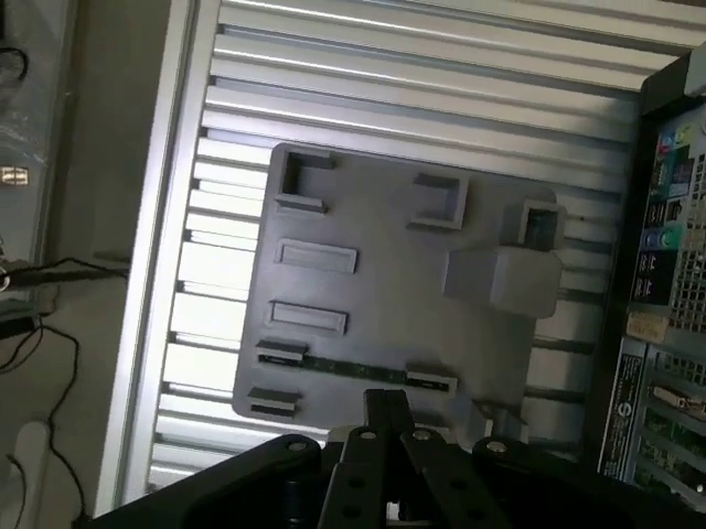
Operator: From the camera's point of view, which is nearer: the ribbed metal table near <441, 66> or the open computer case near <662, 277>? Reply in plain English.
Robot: The nearer one is the open computer case.
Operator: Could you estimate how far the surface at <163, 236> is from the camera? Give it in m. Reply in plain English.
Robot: The camera is 0.337 m from the surface at <163, 236>.
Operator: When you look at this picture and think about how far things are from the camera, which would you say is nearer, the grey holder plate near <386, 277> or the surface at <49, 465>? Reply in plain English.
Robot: Looks like the grey holder plate near <386, 277>.
